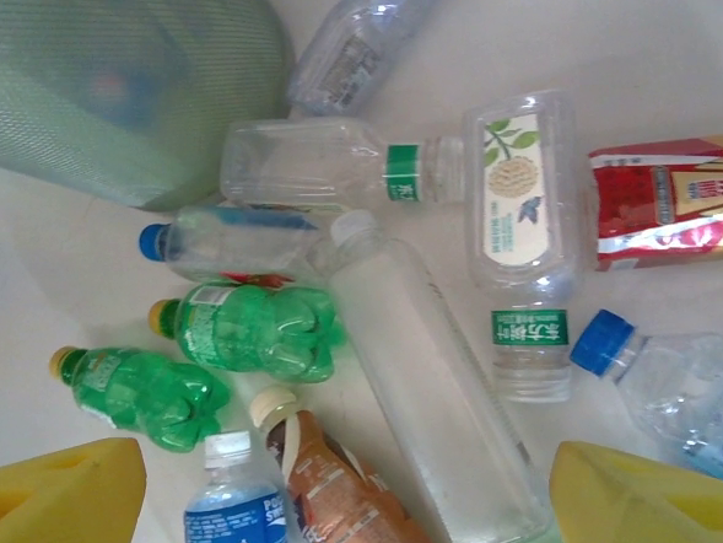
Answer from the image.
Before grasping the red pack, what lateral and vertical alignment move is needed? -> right by 5.8 inches and up by 0.5 inches
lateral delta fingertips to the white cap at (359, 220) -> right by 0.3 inches
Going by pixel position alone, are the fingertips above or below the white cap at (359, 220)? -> below
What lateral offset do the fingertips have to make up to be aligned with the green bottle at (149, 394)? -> left by 5.4 inches
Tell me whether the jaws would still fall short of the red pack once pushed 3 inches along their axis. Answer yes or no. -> yes
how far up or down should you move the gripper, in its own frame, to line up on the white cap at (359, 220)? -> down by 1.0 inches
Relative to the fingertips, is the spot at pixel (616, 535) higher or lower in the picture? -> lower
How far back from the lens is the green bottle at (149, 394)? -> 13.1 inches
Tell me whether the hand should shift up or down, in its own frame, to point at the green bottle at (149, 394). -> down
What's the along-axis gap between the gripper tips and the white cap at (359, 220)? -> 8.9 inches
